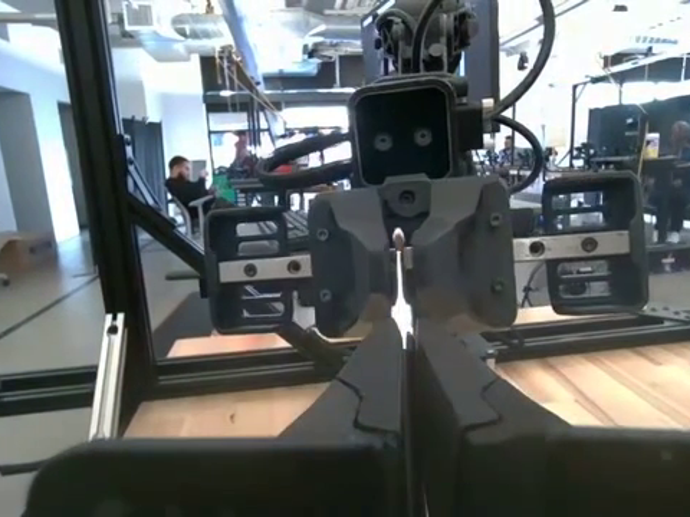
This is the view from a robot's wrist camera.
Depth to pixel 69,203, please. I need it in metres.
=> 5.23
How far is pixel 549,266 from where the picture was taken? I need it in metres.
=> 0.19
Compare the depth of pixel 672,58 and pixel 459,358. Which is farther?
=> pixel 672,58
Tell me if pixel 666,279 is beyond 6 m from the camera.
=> no
